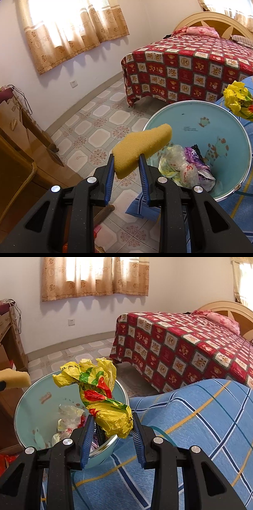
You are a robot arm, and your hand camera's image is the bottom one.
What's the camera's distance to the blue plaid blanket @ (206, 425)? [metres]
Looks like 0.18 metres.
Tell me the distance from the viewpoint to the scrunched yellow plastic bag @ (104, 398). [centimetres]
Maybe 12 centimetres.
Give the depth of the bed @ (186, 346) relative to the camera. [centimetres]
It's about 59 centimetres away.
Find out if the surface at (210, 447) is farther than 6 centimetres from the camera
Yep
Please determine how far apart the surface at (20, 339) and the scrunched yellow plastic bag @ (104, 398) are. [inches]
Roughly 60 inches.
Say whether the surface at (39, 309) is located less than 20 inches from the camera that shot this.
Nope
